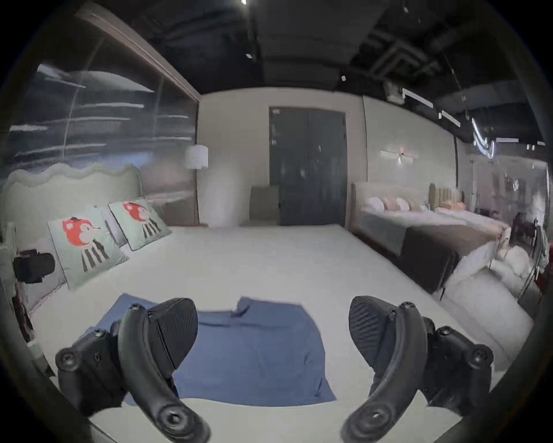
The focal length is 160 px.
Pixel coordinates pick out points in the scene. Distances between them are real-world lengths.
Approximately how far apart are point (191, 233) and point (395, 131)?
409.7 centimetres

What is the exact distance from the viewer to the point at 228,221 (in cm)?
292.0

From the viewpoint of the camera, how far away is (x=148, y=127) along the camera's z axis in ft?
4.401

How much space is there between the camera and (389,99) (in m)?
2.377

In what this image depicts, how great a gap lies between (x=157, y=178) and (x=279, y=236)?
5.721ft

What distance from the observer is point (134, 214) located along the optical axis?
0.876 m

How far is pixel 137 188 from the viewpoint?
1253 mm

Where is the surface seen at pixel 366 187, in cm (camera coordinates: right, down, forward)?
(165.3, -65.1, 268.8)

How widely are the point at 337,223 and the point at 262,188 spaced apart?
1.763 metres

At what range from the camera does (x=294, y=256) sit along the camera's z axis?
2.656 feet

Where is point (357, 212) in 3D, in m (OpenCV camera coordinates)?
(1.473, -0.183, 2.755)

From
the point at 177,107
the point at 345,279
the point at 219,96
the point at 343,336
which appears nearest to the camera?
the point at 343,336

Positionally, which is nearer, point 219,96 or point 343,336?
point 343,336

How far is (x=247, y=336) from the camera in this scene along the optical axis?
0.338 meters

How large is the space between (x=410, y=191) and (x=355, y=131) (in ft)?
5.616

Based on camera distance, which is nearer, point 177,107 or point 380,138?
point 177,107

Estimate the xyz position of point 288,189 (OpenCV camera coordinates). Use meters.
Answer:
(0.219, -0.590, 2.880)

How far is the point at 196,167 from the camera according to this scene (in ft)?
6.893

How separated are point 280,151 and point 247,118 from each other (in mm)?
879

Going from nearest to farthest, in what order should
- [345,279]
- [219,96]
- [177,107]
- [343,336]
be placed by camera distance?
1. [343,336]
2. [345,279]
3. [177,107]
4. [219,96]

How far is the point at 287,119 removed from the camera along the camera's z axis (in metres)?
2.591

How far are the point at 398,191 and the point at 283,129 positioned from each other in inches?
100.15
